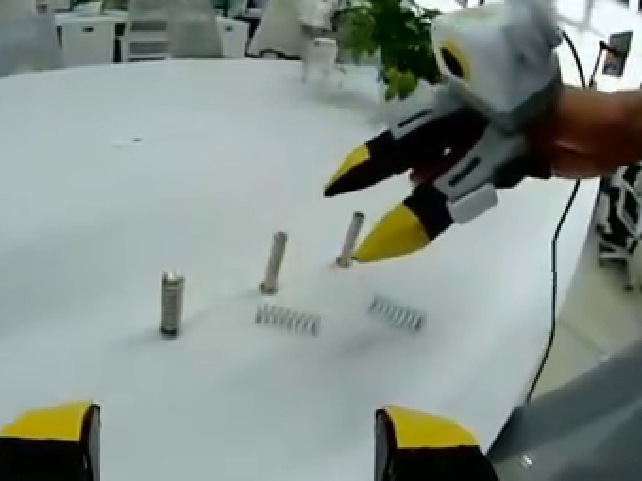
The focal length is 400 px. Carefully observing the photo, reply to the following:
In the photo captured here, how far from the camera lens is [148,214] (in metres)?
0.399

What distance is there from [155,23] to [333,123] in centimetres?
239.0

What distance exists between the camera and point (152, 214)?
1.316 ft

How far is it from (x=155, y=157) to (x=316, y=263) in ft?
0.938

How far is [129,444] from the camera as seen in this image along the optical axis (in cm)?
19.9

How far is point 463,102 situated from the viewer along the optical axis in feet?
0.842

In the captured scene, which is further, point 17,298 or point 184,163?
point 184,163

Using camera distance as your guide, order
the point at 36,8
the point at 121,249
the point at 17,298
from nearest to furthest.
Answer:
the point at 17,298 < the point at 121,249 < the point at 36,8

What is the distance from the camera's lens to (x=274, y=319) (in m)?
0.321

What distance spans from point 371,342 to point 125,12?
3493mm

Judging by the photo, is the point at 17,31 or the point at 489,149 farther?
the point at 17,31

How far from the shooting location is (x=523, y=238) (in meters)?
0.584

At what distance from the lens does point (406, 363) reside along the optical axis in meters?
0.317

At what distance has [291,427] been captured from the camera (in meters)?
0.245

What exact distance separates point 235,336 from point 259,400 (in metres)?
0.060

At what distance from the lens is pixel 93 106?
25.19 inches

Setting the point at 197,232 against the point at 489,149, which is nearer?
the point at 489,149

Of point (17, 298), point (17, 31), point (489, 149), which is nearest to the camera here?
point (489, 149)

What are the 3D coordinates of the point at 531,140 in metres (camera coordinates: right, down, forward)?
(0.138, -0.061, 0.226)

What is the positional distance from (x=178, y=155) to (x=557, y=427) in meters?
0.553

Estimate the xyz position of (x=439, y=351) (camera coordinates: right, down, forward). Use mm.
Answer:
(108, 98, 337)

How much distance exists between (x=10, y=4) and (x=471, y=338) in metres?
2.604

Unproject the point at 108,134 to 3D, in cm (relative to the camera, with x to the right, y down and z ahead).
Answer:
(-32.8, -16.8, 54.7)
